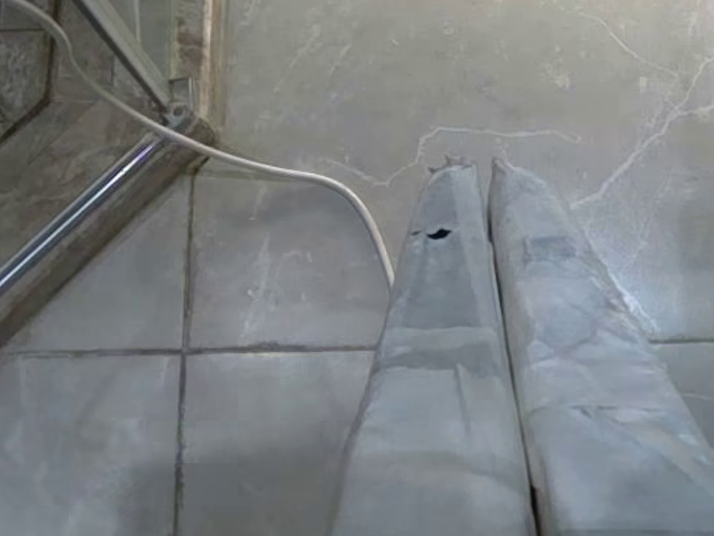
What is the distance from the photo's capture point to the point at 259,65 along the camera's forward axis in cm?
69.4

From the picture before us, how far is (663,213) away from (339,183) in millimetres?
254

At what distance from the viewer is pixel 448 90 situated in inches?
26.79

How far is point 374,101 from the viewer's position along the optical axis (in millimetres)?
683

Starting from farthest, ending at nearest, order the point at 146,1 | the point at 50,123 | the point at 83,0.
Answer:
the point at 50,123 > the point at 146,1 > the point at 83,0

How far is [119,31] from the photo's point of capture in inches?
21.16

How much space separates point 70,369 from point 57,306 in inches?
1.97

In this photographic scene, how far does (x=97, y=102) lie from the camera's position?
0.660 m

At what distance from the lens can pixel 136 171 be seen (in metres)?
0.645

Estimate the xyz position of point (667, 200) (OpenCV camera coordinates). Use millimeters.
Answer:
(242, -53, 651)

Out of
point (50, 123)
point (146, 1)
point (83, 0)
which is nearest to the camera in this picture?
point (83, 0)

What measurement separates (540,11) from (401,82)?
0.131 meters

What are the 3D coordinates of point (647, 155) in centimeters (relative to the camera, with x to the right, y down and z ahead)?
(22.9, -8.9, 66.0)

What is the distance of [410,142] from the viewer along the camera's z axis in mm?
674

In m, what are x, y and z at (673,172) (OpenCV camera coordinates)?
(0.249, -0.075, 0.655)

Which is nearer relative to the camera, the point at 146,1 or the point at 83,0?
the point at 83,0

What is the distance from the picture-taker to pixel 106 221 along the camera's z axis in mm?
653

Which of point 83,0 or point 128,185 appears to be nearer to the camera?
point 83,0

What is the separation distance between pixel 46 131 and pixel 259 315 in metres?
0.220

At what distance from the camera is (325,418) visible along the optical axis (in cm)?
63.2

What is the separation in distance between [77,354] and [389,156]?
28.0cm

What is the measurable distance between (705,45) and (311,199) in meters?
0.345
